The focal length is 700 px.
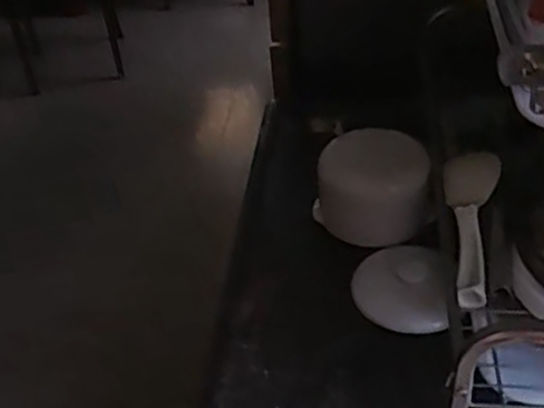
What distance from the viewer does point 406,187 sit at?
72.4cm

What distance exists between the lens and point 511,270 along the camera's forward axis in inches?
25.24

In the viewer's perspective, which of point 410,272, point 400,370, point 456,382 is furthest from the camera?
point 410,272

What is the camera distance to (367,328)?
682mm

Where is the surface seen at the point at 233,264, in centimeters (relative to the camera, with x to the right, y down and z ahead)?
(-4.4, 6.9, 80.1)

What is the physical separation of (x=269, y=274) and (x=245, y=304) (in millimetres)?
59

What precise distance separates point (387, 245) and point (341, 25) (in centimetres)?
38.5

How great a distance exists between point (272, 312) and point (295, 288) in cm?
4.4

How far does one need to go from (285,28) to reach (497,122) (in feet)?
1.167

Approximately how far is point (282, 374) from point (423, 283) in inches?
6.37

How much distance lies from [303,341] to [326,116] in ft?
1.217

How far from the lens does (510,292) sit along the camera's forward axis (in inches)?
24.69

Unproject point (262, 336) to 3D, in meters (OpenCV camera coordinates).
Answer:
(-0.009, 0.129, 0.688)

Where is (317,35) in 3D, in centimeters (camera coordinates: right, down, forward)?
(6.6, -24.5, 102.4)

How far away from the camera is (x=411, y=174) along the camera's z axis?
719 mm

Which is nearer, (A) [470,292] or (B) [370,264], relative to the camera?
(A) [470,292]

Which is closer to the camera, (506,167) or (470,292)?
(470,292)

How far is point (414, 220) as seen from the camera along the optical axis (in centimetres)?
76.7

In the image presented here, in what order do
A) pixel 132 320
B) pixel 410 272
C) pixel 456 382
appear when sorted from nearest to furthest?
1. pixel 456 382
2. pixel 410 272
3. pixel 132 320

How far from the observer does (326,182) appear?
0.760m

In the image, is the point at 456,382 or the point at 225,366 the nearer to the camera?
the point at 456,382

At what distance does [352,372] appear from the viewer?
24.81 inches

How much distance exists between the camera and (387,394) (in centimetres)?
60.5
